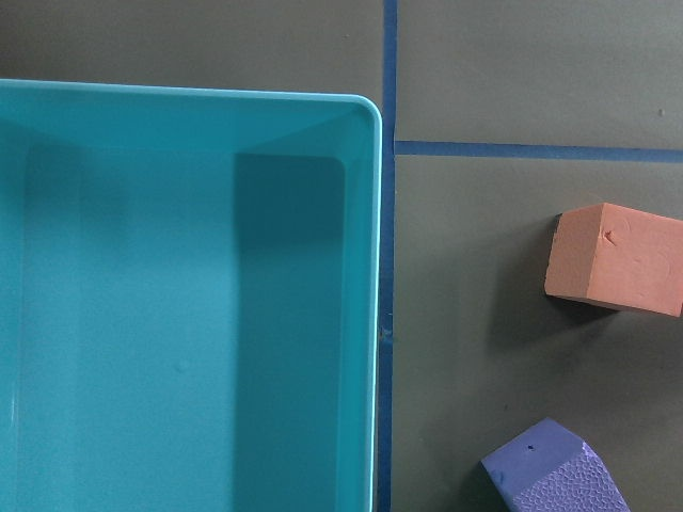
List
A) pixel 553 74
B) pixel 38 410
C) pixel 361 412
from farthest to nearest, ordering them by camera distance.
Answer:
pixel 553 74
pixel 38 410
pixel 361 412

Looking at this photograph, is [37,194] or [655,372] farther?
[655,372]

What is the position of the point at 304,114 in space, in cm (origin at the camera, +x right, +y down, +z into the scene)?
(-2.1, -8.0, 27.7)

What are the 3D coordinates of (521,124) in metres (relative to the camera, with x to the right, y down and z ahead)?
(0.134, -0.100, 0.369)

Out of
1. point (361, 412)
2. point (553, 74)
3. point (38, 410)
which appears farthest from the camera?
point (553, 74)

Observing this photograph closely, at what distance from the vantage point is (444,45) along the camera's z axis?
0.366m

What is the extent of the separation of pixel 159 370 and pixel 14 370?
99 mm

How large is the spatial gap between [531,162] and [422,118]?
8.9cm

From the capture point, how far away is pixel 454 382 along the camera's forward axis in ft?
1.197

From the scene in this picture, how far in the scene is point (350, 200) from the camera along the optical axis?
0.349 metres

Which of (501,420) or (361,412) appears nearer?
(361,412)

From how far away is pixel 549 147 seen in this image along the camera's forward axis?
37.1 centimetres

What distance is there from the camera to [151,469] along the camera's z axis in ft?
1.147

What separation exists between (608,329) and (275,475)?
10.59 inches

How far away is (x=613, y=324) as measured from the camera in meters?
0.373

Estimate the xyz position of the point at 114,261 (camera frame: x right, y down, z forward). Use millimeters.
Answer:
(-160, 3, 349)

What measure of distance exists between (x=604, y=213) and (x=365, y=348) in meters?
0.178

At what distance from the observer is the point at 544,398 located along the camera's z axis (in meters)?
0.369

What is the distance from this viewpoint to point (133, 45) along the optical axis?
1.154ft

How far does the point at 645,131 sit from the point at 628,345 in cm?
16.3

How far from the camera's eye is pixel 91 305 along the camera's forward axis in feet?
1.140

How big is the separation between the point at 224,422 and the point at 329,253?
14.2 centimetres
